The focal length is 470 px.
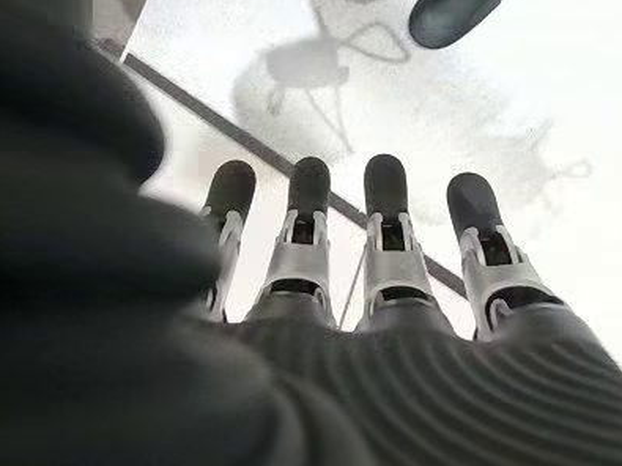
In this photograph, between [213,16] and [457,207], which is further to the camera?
[213,16]

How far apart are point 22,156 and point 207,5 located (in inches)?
22.89

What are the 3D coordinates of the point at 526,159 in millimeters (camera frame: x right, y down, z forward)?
(251, -86, 541)

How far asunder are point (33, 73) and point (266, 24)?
1.790 feet

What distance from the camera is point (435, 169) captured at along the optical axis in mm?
573

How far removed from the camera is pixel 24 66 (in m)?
0.059

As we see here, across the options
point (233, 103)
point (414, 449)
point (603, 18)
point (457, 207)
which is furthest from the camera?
point (233, 103)

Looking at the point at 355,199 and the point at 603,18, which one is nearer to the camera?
the point at 603,18

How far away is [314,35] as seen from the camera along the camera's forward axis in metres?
0.543

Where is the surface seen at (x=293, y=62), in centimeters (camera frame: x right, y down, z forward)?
(-2.1, -21.2, 56.2)

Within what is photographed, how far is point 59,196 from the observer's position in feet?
0.187

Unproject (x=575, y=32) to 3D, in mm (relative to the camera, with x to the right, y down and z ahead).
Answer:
(278, -210, 473)

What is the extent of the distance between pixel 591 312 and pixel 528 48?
33.6 centimetres

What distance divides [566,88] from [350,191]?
0.273 m

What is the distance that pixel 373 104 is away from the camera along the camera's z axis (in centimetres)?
56.0

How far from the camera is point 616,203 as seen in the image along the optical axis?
536mm

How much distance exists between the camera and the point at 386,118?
1.847ft

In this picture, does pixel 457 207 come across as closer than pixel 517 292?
No

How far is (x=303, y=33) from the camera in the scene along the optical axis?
1.791 feet

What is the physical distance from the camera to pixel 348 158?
59.5cm

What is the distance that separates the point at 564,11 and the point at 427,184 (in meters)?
0.237

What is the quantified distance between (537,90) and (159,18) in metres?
0.469

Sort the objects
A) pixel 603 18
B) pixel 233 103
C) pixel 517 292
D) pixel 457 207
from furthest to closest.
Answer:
pixel 233 103, pixel 603 18, pixel 457 207, pixel 517 292
